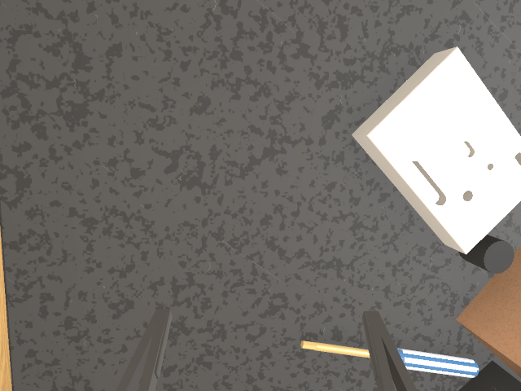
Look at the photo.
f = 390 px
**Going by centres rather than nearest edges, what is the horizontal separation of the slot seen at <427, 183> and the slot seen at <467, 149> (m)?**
0.03

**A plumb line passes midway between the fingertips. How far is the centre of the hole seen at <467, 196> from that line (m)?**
0.15

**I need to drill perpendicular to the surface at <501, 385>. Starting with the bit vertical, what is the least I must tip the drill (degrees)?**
90

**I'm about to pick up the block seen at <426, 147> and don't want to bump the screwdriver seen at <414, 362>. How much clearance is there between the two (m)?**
0.08

